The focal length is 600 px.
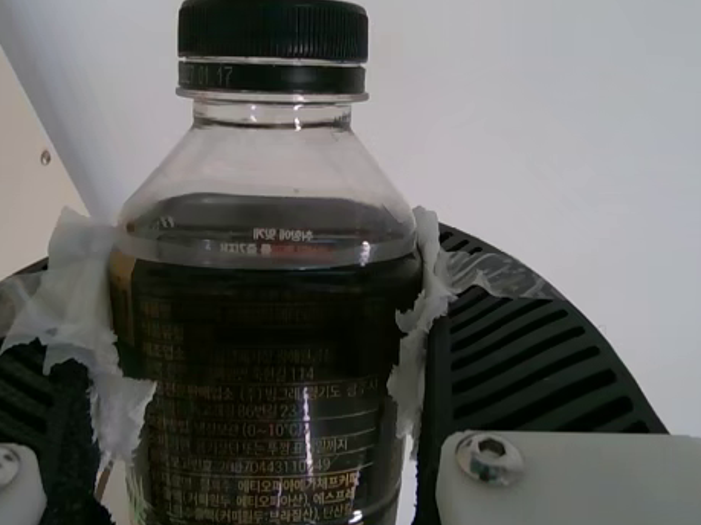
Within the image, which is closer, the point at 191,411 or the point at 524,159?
the point at 191,411

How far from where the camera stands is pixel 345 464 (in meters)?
0.102

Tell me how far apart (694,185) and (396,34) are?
0.314 m

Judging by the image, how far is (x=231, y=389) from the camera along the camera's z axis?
0.306 ft

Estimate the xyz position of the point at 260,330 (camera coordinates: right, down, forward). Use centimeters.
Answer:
(-1.4, 1.0, 9.1)

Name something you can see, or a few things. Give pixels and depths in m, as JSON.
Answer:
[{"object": "coffee bottle", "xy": [258, 379], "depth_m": 0.093}]

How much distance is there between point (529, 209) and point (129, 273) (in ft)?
1.777

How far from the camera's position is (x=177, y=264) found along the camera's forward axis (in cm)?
9.2

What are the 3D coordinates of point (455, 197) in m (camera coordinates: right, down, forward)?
(0.102, -0.064, 0.586)

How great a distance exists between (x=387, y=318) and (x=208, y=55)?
0.053 meters

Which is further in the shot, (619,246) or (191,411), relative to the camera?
(619,246)

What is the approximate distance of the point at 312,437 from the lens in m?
0.098

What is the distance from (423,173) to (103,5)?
320 millimetres

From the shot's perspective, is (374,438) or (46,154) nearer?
(374,438)

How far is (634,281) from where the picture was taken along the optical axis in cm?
66.9

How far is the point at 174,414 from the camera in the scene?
0.096 meters

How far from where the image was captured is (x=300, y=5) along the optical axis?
9.4cm

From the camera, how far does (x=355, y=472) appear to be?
104mm
